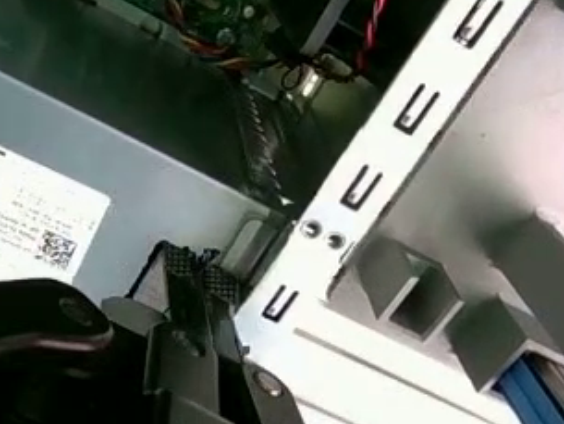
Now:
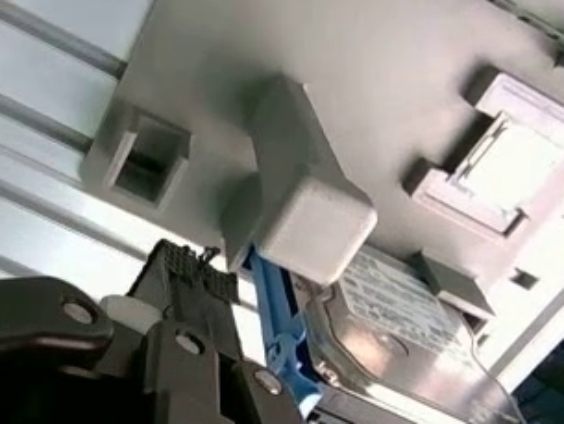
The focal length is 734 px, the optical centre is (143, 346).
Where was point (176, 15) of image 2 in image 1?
[446, 166]
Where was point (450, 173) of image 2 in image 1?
out of view
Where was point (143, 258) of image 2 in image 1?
[371, 367]
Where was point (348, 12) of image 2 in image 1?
out of view
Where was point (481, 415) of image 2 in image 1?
out of view
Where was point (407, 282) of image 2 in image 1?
out of view
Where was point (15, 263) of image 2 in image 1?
hidden
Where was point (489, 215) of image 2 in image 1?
out of view
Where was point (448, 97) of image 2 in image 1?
out of view
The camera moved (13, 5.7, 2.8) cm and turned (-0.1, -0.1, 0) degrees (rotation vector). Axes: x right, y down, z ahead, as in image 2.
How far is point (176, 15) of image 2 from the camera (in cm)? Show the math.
In image 1: (446, 166)
Lens distortion: small
Corrected for the turn = (446, 166) rotated by (0.1, 0.1, 0) degrees = (448, 165)
Parallax in x = 448 - 176 = 272 px
Pixels from centre = 448 - 143 = 305 px
Depth = (focal length * move right - pixels from centre * move ahead) / parallax = (734 * 13 - 305 * 2.8) / 272 = (9542 - 854) / 272 = 8688 / 272 = 31.9 cm
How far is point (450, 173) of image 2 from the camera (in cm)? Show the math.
In image 1: out of view, so can't triangulate
Estimated depth: about 34.1 cm
